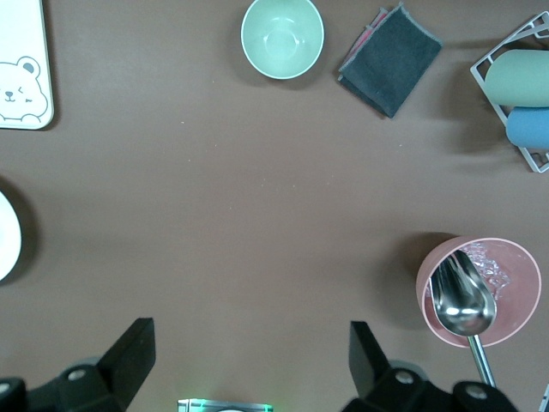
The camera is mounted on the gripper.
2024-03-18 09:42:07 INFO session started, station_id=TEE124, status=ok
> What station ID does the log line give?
The station ID in the log line is TEE124.
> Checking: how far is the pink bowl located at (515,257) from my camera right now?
Roughly 56.4 cm
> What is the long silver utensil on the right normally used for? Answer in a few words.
Scooping or stirring food
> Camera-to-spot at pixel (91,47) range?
Roughly 52.3 cm
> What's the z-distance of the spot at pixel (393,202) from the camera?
Roughly 59.4 cm
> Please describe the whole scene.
A brownish-grey surface is seen from above, with the dark jaws of a gripper at the bottom edge. Around it are a mint green bowl, folded dark cloth, a rack holding green and blue items, and a pink bowl with a metal spoon in it. On the left are a white item with a bear drawing and part of a round white object.
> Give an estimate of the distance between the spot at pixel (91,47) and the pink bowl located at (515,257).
Roughly 78.5 cm
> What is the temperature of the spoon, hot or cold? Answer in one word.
Unknown
